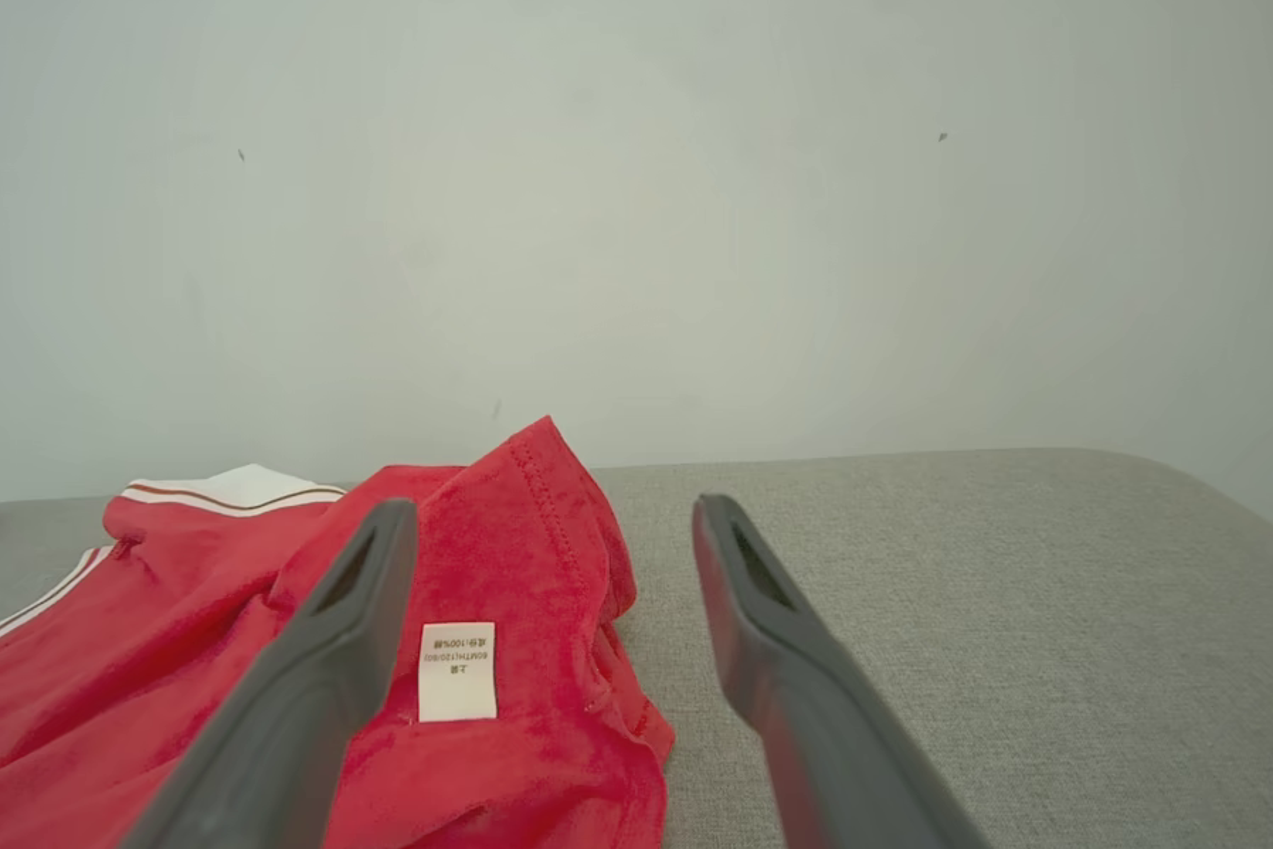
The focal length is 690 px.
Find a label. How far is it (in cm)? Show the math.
Pixel: (455, 642)
Edge pixels: (455, 624), (457, 719)
Size in pixels = √((457 - 455)² + (719 - 624)²) = 95 px
Real size ≈ 3.1 cm
Distance = focal length · real size / size in pixels = 690 · 3.1 / 95 = 22.5 cm
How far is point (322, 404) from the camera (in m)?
0.659
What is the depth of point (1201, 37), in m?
0.470
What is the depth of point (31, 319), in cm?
65.6
